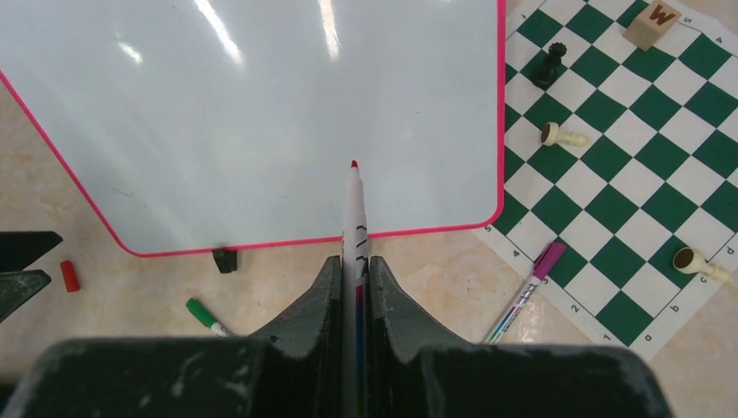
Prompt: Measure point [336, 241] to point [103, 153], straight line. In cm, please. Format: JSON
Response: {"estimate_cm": 24.4}

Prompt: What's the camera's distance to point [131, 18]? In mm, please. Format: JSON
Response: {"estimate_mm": 284}

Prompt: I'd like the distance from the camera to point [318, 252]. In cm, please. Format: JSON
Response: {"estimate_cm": 41.8}

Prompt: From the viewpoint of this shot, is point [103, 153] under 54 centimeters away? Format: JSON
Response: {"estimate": true}

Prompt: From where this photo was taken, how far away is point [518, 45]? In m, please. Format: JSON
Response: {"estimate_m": 0.425}

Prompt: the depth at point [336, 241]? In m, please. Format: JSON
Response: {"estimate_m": 0.418}

